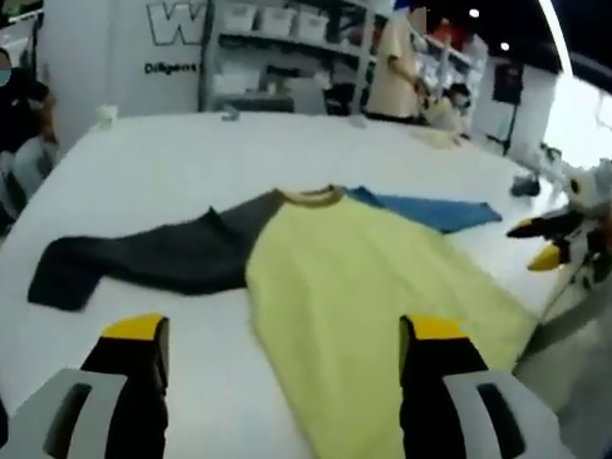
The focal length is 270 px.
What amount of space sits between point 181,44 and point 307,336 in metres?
2.764

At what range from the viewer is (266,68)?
2.462 metres

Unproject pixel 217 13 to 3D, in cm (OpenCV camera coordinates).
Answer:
(-65.8, -166.1, 147.9)

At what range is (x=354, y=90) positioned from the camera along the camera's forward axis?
8.255ft

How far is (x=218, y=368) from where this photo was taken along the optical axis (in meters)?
0.198

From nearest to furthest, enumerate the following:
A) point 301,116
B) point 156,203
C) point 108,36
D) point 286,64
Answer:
1. point 156,203
2. point 301,116
3. point 108,36
4. point 286,64

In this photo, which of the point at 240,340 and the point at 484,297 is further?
the point at 484,297

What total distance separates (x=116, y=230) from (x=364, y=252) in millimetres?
351

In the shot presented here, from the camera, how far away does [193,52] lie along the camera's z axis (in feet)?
6.609

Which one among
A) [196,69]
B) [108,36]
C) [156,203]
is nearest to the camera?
[156,203]

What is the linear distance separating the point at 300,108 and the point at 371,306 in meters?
1.979

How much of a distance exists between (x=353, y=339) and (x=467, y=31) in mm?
5331

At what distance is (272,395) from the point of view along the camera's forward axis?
0.614ft

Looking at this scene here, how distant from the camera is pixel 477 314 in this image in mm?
286

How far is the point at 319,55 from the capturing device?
2.661 metres

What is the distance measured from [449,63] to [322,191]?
13.916 ft

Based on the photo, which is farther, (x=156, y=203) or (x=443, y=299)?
(x=156, y=203)

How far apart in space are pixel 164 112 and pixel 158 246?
2.535m

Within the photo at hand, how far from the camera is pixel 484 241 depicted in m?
0.452

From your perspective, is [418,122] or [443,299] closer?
[443,299]

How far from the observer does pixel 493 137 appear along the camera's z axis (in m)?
1.779

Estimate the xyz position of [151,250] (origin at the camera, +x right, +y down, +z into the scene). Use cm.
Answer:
(-18.6, 2.9, 28.5)

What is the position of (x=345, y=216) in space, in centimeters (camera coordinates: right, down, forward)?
(6.5, -2.1, 43.6)
